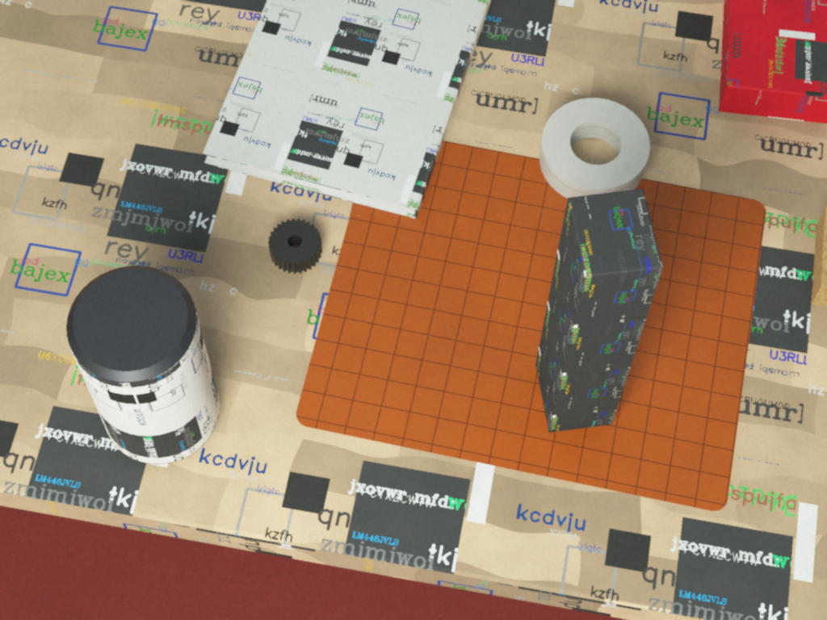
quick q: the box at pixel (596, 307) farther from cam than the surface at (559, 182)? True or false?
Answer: False.
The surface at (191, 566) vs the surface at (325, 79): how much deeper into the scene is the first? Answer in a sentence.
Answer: It's 780 millimetres deeper.
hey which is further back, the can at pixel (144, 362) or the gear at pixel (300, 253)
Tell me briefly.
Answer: The gear.
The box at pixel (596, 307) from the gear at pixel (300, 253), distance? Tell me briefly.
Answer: Approximately 239 millimetres.
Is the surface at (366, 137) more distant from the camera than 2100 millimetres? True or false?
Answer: False.
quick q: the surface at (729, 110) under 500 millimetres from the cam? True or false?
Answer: False.
